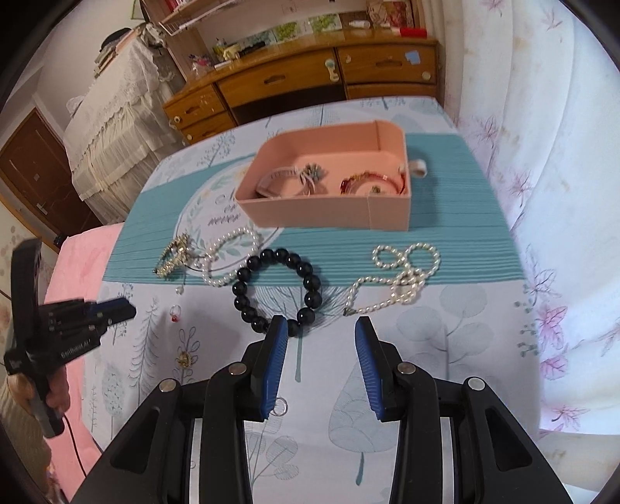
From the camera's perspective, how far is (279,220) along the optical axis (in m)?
0.247

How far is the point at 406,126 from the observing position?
30.3 centimetres

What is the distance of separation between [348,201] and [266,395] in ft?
0.556

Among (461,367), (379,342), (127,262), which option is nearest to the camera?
(379,342)

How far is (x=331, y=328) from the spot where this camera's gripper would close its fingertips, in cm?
6.9

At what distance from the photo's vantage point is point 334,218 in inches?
8.97

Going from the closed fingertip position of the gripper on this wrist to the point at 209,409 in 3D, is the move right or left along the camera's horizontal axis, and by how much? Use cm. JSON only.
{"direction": "left", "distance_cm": 3.4}

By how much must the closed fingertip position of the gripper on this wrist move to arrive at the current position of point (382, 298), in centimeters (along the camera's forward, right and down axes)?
(6.8, 5.1, -0.9)

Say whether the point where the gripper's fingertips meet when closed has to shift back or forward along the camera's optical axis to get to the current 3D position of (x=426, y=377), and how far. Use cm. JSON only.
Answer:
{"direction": "back", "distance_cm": 5.9}

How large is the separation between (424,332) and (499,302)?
7.7cm

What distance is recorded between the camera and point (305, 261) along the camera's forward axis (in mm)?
219

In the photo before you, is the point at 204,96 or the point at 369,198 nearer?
the point at 369,198

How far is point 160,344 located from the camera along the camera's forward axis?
9.08 inches

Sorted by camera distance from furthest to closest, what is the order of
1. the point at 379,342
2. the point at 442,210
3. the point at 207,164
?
the point at 207,164 → the point at 442,210 → the point at 379,342

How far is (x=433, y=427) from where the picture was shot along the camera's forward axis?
4.9 cm

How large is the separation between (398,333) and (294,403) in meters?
0.102

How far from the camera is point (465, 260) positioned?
0.629 ft

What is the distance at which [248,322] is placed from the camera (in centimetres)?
20.8

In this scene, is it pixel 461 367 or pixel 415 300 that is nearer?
pixel 461 367

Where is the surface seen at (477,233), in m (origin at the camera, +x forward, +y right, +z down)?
(0.199, 0.157, -0.033)

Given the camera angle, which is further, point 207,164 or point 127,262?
point 207,164

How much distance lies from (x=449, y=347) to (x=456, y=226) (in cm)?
11.9

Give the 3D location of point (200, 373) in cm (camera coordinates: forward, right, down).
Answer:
(20.3, -12.2, 10.8)

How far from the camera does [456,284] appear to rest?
0.184 meters

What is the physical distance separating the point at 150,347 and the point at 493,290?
15.06 inches

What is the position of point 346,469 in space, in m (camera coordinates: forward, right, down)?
(0.136, 0.020, 0.159)

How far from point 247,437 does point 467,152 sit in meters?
0.413
